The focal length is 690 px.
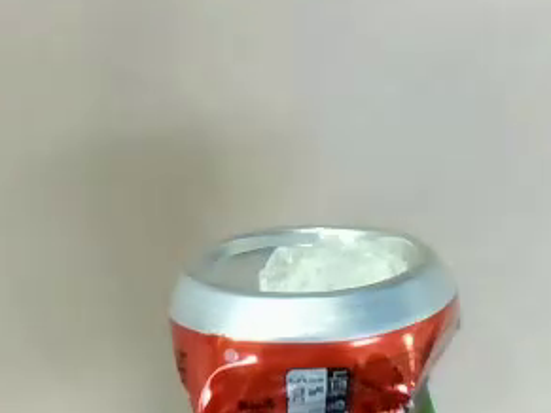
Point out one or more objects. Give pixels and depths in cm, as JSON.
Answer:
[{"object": "red can", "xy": [311, 400], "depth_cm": 10.3}]

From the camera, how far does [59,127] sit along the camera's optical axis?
0.593 ft

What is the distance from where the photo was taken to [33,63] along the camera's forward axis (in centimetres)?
17.3

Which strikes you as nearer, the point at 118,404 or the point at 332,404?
the point at 332,404

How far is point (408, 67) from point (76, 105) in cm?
9.1

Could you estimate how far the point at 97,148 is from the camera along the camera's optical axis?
184mm

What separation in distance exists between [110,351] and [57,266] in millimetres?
33

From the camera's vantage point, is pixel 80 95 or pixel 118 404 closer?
pixel 80 95

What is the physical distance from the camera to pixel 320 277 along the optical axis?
0.378 ft

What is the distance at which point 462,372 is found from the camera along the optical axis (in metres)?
0.228

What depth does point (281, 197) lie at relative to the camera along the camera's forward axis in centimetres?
19.6

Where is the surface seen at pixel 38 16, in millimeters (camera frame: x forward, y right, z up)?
(169, -62, 51)

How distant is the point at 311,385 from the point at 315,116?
10.1 centimetres

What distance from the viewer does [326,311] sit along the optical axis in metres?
0.101

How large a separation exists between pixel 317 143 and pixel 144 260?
2.37 inches

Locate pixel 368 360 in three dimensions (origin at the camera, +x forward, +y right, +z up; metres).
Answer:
(0.101, 0.014, -0.023)

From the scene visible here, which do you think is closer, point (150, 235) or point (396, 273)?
point (396, 273)

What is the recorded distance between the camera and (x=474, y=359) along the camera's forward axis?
0.744ft
